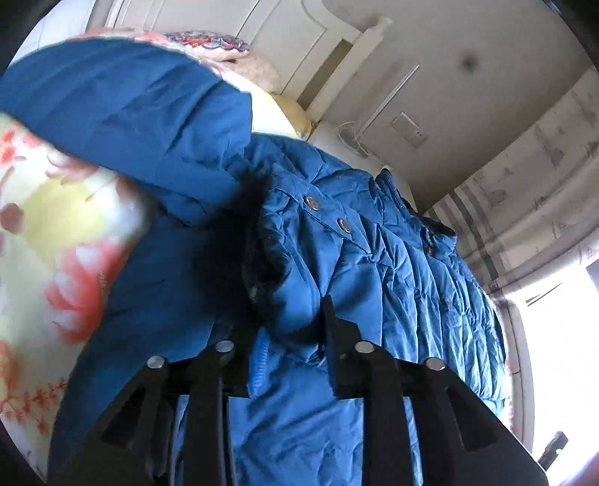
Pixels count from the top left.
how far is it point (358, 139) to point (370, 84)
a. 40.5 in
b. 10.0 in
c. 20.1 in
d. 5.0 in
b.
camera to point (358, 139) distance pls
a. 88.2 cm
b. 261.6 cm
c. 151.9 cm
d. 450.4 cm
a.
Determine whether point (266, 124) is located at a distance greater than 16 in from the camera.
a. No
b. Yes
a.
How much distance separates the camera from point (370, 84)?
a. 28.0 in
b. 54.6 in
a.
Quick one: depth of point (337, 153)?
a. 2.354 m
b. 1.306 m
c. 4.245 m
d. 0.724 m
d.
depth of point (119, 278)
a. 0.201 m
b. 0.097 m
b.
